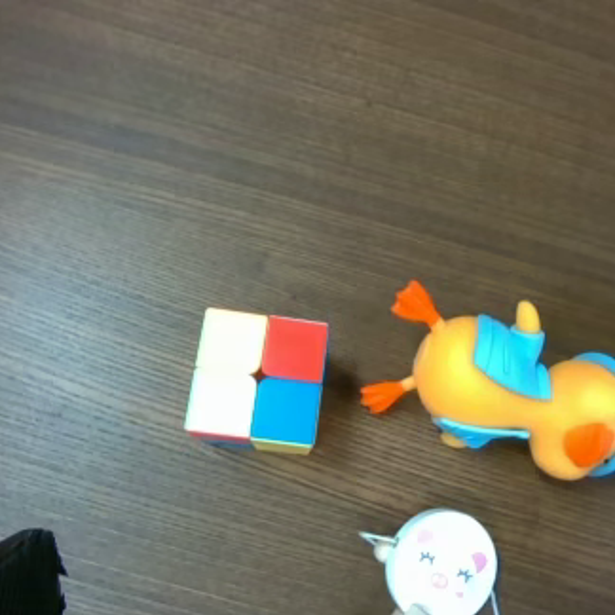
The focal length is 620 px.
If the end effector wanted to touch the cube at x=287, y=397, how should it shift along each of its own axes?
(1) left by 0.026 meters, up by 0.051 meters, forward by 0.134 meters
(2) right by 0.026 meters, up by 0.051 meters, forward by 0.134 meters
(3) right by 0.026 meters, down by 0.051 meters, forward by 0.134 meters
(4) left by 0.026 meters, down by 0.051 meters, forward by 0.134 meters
(4)
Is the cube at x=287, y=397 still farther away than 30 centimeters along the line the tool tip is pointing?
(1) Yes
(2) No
(2)
